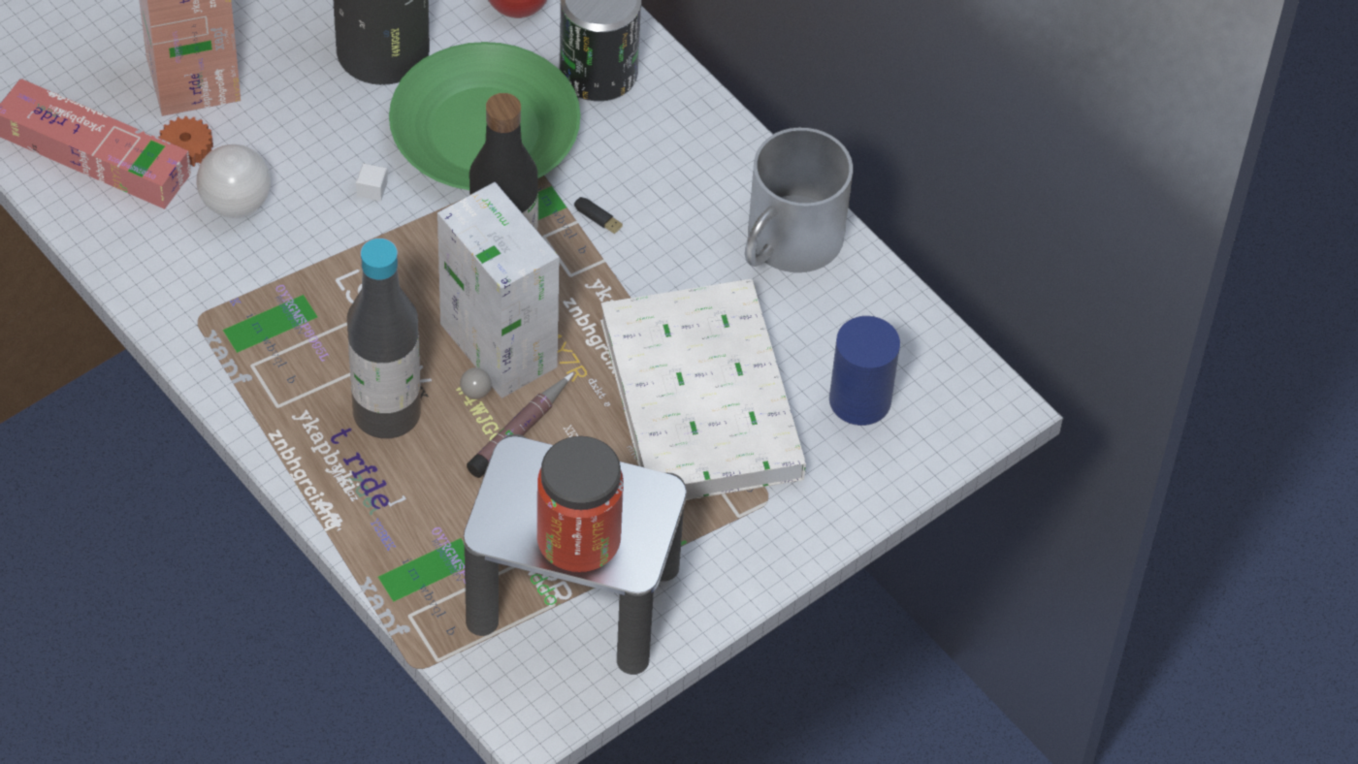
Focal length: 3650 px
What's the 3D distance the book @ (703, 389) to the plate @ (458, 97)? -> 0.41 m
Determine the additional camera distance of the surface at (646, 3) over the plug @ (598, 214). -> 0.50 m
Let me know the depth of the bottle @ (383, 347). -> 3.07 m
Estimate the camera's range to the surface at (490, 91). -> 3.40 m
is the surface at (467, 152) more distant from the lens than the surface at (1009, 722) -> no
